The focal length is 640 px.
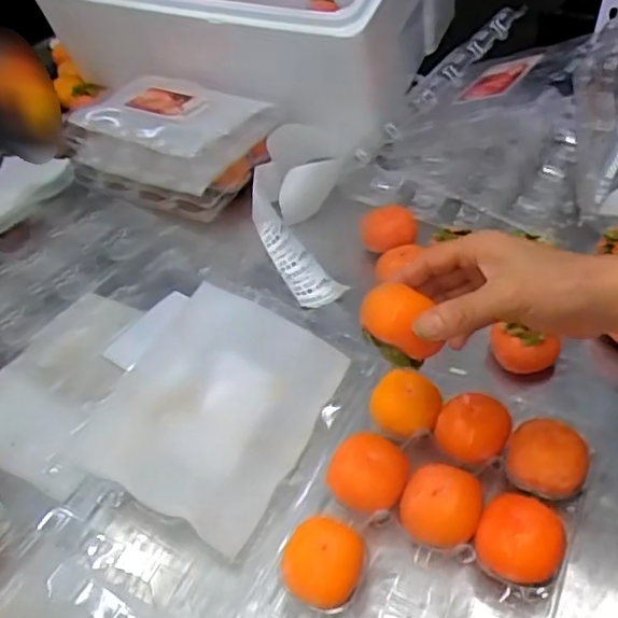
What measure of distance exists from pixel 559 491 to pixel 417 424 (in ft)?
0.349

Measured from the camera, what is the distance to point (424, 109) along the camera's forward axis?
1.887 ft

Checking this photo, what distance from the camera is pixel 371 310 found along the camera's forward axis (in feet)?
1.266

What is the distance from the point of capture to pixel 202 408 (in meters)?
0.503

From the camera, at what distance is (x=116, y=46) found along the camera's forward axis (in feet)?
2.679

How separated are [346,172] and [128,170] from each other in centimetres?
24.0

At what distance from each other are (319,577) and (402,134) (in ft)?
1.384

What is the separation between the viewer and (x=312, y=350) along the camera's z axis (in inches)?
21.24

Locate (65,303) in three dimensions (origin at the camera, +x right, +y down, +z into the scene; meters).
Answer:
(-0.240, -0.006, 0.629)

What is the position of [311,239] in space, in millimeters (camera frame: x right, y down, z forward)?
(3, -80, 740)

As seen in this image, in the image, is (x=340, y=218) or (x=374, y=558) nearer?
(x=374, y=558)

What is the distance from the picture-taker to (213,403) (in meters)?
0.508

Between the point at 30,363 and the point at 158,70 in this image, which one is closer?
the point at 30,363

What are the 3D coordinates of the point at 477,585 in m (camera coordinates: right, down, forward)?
(0.109, 0.179, 0.415)

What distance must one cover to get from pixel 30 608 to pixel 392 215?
1.436 feet

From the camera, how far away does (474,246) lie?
39.1cm

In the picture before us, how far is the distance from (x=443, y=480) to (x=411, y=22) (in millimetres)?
531

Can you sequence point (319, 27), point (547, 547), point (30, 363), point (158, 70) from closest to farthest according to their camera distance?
point (547, 547) → point (30, 363) → point (319, 27) → point (158, 70)

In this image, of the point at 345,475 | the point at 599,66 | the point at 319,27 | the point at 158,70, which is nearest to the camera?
the point at 345,475

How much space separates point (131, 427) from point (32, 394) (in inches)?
4.84

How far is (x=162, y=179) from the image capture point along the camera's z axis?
693 millimetres

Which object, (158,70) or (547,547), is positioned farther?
(158,70)

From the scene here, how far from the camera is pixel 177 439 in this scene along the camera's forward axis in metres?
0.485
